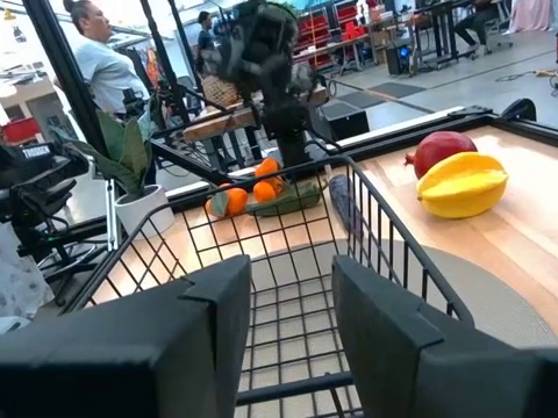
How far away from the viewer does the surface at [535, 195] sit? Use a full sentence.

The surface at [535, 195] sits 0.460 m from the camera.

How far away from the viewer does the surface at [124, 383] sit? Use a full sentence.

The surface at [124, 383] sits 0.036 m from the camera.

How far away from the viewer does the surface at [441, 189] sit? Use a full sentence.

The surface at [441, 189] sits 0.445 m from the camera.

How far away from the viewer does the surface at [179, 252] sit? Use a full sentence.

The surface at [179, 252] sits 0.606 m from the camera.

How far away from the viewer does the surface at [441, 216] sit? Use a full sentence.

The surface at [441, 216] sits 0.480 m from the camera.

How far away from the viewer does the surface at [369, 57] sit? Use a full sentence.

The surface at [369, 57] sits 4.016 m from the camera.

